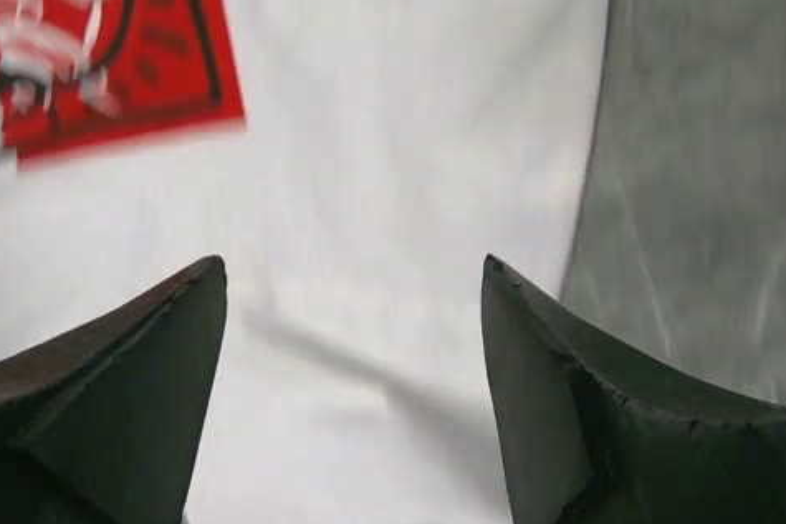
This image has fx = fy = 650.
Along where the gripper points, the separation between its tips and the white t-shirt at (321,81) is 144 millimeters.
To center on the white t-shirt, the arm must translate left.
